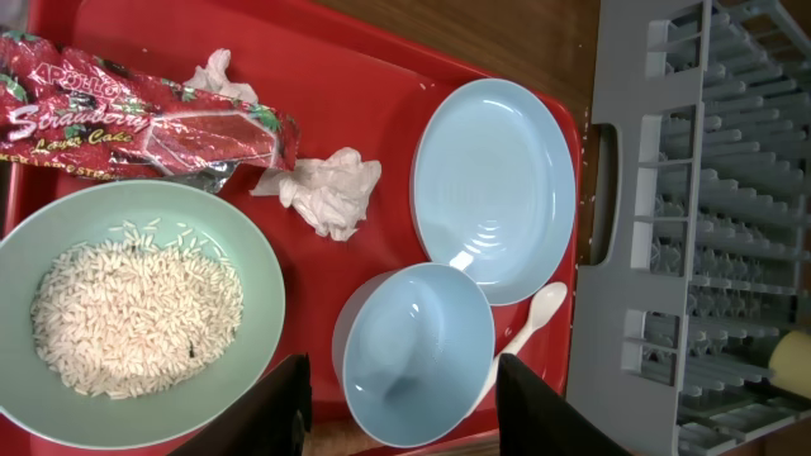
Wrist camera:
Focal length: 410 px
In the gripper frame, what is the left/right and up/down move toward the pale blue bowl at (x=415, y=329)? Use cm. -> Shift 0.7 cm to the right and 13.5 cm down.
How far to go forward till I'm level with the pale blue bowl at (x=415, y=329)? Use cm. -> Close to 17.7 cm.
